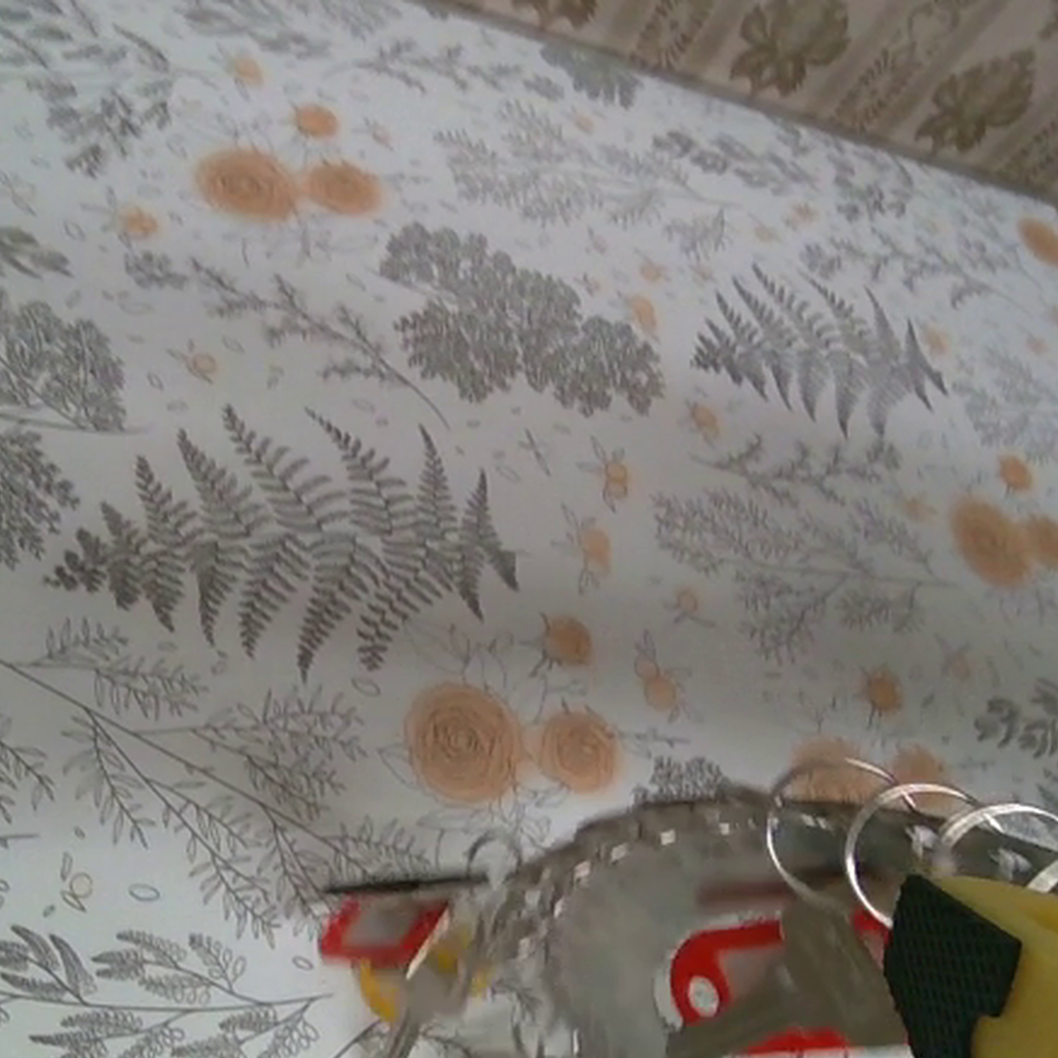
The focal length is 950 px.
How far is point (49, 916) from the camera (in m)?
0.244
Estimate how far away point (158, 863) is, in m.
0.258
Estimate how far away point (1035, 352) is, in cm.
51.9
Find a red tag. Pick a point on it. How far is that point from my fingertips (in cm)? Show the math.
Where the fingertips would meet: at (425, 927), depth: about 9.4 cm
Red tag: at (381, 930), depth: about 25.6 cm
Ahead = object depth - fingertip depth = 25.6 - 9.4 = 16.2 cm
Right of the fingertips: about -0.9 cm
Down from the fingertips: about 6.0 cm
Straight-line distance = sqrt(ahead^2 + right^2 + down^2) = sqrt(16.2^2 + (-0.9)^2 + 6.0^2) = 17.3 cm
